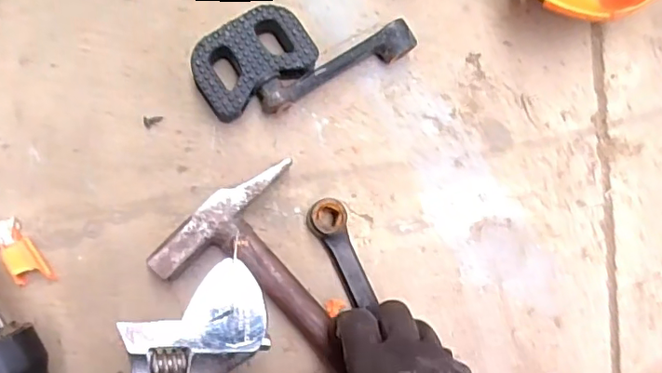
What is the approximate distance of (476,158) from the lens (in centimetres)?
43.4

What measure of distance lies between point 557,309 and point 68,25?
0.43 metres

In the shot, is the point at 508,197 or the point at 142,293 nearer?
the point at 142,293

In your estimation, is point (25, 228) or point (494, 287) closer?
point (25, 228)

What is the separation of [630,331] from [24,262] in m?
0.46

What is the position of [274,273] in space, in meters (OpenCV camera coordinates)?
(-0.040, 0.061, 0.382)

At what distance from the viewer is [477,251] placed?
1.388 ft

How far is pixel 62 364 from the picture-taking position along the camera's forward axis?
373 mm

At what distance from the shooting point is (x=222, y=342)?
0.30 m

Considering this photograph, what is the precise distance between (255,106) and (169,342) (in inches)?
7.45

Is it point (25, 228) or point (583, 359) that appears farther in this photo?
point (583, 359)

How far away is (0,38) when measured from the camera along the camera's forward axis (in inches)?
15.57

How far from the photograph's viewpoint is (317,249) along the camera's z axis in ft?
1.33

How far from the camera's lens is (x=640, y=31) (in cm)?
47.0

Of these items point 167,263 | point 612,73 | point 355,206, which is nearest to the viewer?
point 167,263

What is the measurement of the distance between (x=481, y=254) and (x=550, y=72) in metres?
0.16

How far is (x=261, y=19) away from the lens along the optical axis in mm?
395

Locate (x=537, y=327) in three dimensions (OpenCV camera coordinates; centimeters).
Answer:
(16.1, 11.0, 42.3)

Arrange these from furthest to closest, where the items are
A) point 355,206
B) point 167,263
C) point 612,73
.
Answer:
point 612,73
point 355,206
point 167,263

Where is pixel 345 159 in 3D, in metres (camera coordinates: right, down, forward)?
(0.011, -0.021, 0.420)

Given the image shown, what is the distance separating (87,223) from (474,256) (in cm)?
29.0

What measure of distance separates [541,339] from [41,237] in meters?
0.38

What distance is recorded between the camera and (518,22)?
45.4cm
